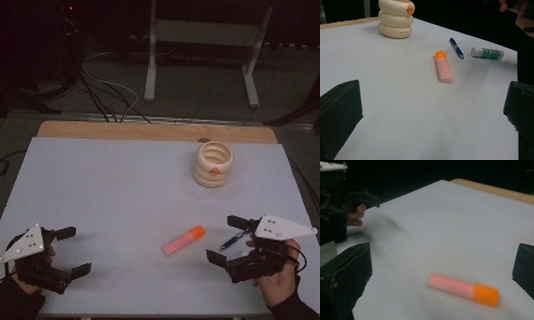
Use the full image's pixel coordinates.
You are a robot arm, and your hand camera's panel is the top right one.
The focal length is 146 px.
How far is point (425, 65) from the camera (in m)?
0.330
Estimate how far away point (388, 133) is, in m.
0.176
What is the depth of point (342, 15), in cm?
224.8
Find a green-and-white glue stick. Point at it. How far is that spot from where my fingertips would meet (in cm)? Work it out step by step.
Where the fingertips would meet: pixel (431, 89), depth ≈ 11.4 cm
Green-and-white glue stick: pixel (486, 53), depth ≈ 41.3 cm
Forward = object depth - fingertip depth = 41.3 - 11.4 = 29.9 cm
Right of the fingertips ≈ 18.2 cm
Down from the fingertips ≈ -8.6 cm
Straight-line distance = √(forward² + right² + down²) = √(29.9² + 18.2² + (-8.6)²) = 36.0 cm
